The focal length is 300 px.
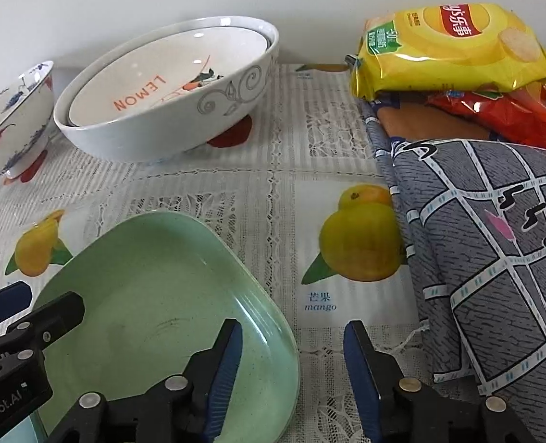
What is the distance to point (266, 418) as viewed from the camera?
0.12 metres

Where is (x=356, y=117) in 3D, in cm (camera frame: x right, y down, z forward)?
(7.1, -9.2, 24.0)

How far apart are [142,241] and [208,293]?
0.05m

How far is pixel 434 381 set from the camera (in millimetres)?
108

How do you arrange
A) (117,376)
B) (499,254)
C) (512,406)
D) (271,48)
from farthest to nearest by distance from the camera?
1. (271,48)
2. (117,376)
3. (499,254)
4. (512,406)

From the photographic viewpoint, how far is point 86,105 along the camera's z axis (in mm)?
221

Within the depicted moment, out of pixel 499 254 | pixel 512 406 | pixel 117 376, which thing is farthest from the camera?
pixel 117 376

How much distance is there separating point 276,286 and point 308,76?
0.23 meters

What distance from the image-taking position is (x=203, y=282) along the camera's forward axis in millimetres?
164

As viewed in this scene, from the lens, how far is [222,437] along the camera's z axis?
0.12 metres

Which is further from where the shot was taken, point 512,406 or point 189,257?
point 189,257

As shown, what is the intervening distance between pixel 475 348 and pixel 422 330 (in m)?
0.04

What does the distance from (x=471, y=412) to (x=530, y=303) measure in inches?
2.48

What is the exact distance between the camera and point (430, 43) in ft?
0.60

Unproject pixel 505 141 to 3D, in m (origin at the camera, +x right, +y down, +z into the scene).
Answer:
(0.209, -0.081, 0.203)

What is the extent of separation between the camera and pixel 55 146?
274 mm

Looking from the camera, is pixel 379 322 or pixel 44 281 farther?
pixel 44 281

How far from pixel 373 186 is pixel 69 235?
0.22 metres

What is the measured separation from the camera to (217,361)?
8.4 centimetres

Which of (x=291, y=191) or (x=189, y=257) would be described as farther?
(x=291, y=191)

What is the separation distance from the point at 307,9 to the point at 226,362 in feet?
1.13

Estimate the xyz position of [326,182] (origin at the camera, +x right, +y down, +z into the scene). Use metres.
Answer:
(0.036, -0.026, 0.196)

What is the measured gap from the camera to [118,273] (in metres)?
0.16
